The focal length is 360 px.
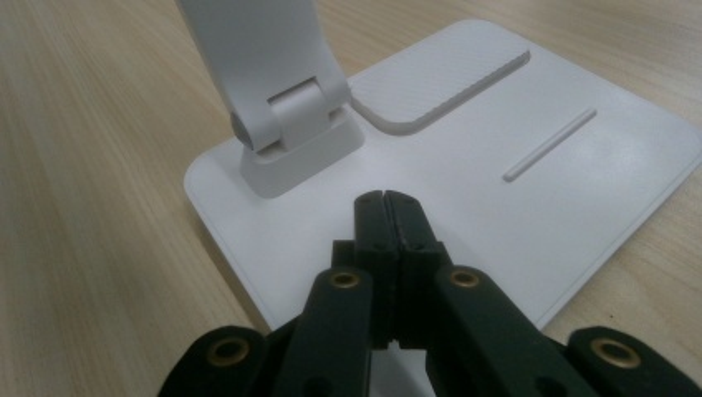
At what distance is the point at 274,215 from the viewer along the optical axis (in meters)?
0.124

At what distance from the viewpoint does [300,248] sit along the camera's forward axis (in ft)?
0.382

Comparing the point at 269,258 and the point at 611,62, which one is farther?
the point at 611,62

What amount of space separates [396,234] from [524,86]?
0.113m

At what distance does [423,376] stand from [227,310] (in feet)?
0.232

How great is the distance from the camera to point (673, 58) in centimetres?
18.8

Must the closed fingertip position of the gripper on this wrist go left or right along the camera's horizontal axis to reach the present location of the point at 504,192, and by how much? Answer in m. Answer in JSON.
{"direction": "right", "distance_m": 0.045}

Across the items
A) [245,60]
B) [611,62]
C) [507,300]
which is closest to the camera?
[507,300]

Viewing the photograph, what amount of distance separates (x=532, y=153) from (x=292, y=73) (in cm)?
9.2

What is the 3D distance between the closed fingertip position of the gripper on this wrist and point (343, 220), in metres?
0.015

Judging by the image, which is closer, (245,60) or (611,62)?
(245,60)

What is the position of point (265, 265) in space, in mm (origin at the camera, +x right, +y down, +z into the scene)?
(-27, 21, 113)

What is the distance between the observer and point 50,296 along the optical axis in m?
0.128

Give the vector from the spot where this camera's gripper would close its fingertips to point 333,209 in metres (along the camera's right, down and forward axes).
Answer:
(-0.015, -0.003, 0.012)

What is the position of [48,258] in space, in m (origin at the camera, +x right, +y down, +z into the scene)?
(-0.116, 0.023, 0.138)

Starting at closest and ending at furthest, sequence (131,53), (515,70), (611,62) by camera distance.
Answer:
(515,70), (611,62), (131,53)

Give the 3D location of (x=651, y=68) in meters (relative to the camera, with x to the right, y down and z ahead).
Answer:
(0.156, -0.067, 0.185)

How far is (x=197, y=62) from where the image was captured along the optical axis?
0.216 metres

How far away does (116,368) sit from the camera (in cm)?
11.2

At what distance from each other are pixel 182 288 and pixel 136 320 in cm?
1.7

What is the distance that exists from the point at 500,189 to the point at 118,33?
0.267 metres

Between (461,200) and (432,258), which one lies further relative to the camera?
(461,200)

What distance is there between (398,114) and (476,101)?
36 mm

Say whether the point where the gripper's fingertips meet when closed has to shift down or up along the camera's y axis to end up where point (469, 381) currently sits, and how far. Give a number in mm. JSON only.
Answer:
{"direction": "down", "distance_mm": 23}

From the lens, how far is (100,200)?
0.154 metres

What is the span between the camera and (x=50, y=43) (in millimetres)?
243

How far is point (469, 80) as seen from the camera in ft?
0.504
